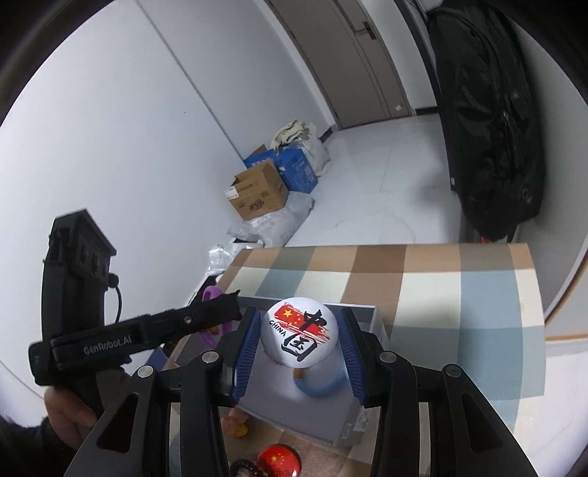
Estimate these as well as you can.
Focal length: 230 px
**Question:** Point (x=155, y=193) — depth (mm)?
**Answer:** 867

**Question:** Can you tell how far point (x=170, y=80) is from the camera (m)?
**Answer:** 0.793

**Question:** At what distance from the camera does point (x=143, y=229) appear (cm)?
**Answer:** 83.6

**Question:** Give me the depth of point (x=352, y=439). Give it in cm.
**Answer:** 10.9

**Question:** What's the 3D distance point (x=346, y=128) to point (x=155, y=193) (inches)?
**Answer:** 81.1

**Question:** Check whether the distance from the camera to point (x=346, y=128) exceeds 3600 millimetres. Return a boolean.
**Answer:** false

